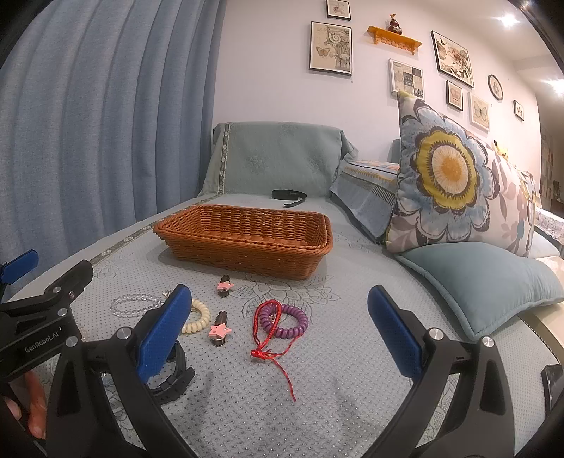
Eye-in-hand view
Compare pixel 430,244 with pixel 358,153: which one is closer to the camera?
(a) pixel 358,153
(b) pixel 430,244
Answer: (b)
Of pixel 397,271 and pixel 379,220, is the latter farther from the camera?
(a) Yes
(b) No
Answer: (a)
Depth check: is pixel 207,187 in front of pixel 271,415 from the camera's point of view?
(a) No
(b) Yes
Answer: (a)
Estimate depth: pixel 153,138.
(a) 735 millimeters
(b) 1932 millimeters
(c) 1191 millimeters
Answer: (a)
